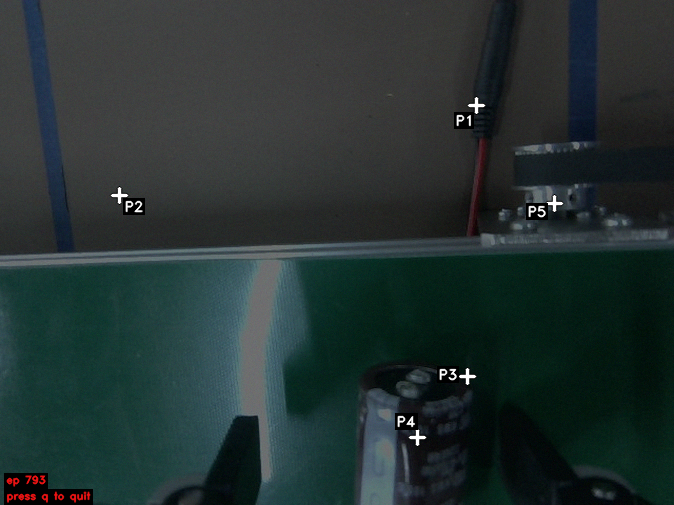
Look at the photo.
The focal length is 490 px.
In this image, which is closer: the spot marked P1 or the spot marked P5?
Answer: The spot marked P5
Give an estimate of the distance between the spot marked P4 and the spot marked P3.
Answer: ~33mm
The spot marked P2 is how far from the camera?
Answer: ~235mm
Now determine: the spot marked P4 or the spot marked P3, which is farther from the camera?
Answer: The spot marked P3
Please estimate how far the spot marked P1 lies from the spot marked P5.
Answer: ~54mm
